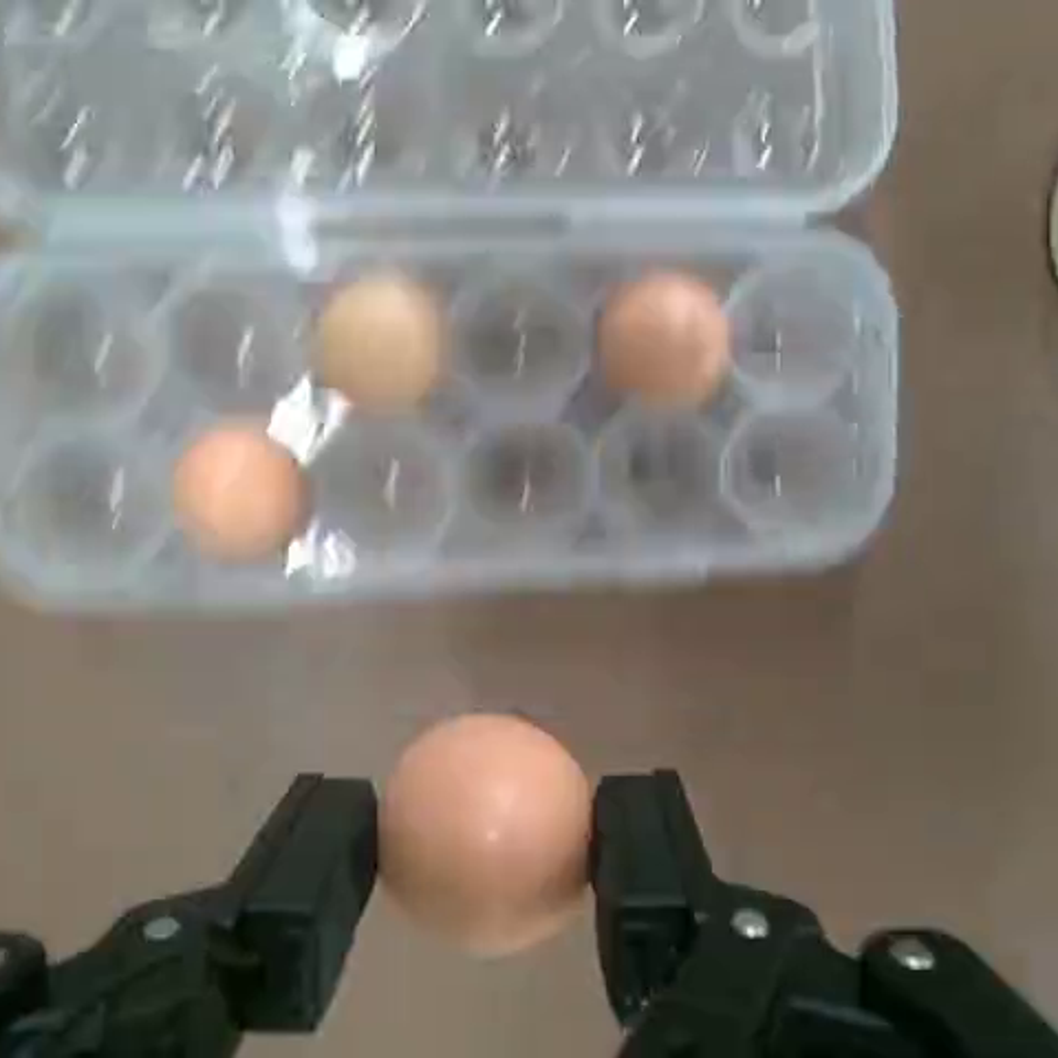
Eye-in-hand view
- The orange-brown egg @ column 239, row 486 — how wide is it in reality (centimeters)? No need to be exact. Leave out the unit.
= 4
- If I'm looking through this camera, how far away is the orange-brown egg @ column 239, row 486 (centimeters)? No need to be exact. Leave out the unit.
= 26
